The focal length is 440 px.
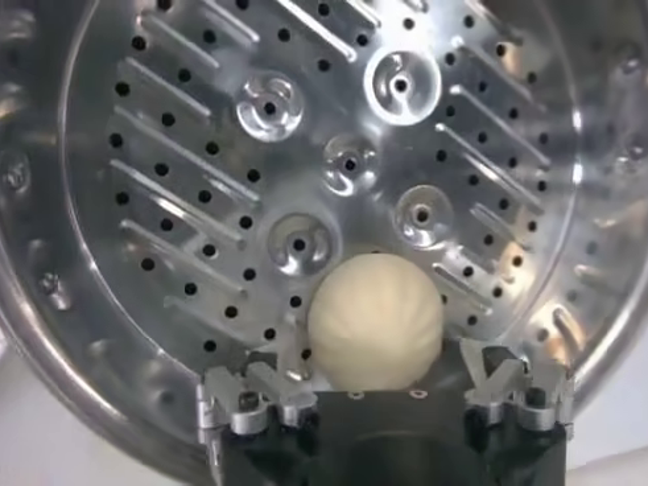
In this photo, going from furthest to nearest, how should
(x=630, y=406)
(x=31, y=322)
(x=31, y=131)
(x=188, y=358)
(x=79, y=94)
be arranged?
(x=630, y=406) → (x=188, y=358) → (x=79, y=94) → (x=31, y=131) → (x=31, y=322)

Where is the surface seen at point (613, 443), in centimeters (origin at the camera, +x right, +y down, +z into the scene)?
(30.7, 21.2, 43.5)

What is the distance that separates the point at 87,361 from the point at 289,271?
103 mm

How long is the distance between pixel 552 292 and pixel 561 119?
102mm

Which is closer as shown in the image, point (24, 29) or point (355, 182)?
point (24, 29)

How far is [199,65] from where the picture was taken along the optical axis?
22.4cm

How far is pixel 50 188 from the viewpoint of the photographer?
209mm

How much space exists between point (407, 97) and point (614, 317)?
15.3 centimetres

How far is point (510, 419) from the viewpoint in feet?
0.473

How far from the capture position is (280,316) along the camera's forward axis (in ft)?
0.809

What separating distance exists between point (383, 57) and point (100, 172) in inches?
6.13

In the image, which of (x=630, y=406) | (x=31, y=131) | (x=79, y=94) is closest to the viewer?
(x=31, y=131)

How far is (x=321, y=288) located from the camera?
0.228m

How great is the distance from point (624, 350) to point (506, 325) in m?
0.074

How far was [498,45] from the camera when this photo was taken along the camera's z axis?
24.0 cm

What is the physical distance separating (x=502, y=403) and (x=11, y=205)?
7.65 inches

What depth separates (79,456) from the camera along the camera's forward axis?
1.223ft

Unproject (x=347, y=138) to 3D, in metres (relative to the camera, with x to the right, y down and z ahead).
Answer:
(0.013, -0.056, 0.236)

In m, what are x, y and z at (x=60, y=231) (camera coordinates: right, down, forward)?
(-0.122, -0.005, 0.212)

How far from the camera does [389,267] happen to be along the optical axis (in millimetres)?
245

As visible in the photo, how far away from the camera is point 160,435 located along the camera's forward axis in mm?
173

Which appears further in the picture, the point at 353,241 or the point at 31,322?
the point at 353,241

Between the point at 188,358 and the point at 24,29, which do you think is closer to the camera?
the point at 24,29
